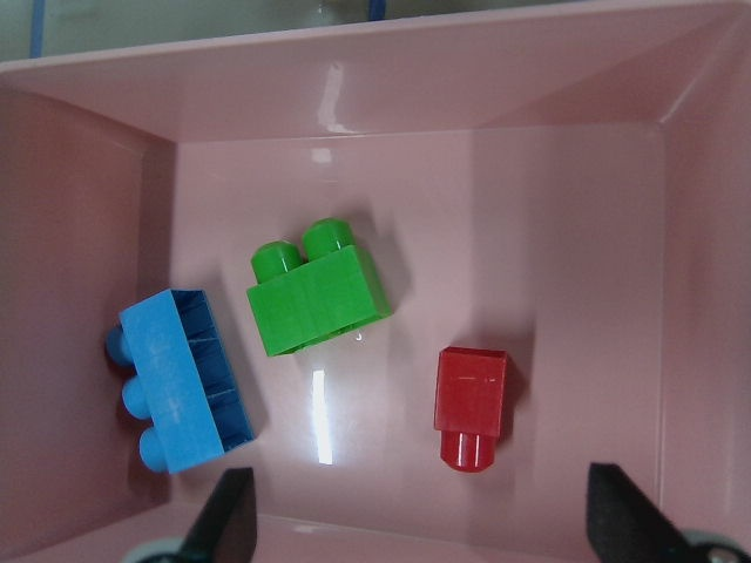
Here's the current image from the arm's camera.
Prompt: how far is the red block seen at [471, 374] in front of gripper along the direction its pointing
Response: approximately 10cm

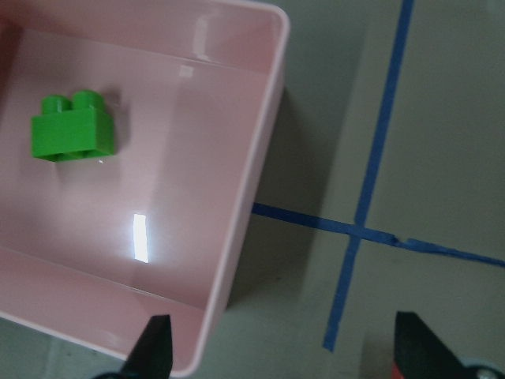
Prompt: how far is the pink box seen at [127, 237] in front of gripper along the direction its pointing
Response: approximately 18cm

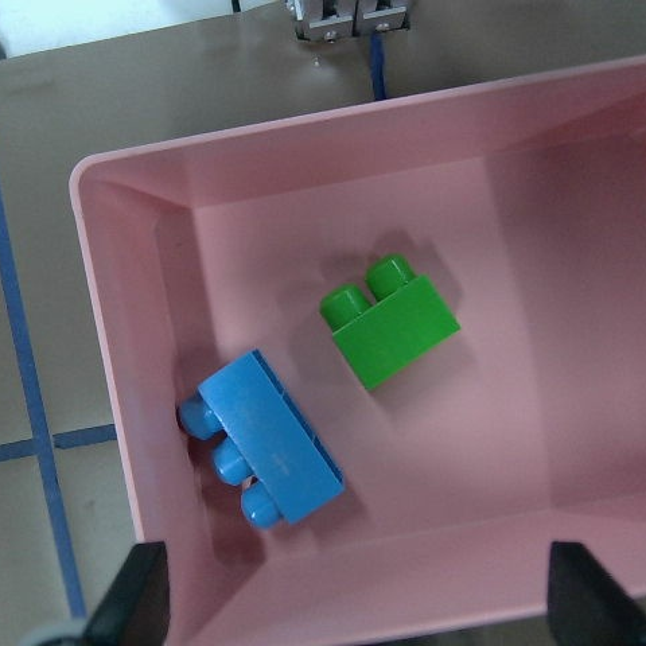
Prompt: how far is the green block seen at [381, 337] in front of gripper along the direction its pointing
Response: approximately 20cm

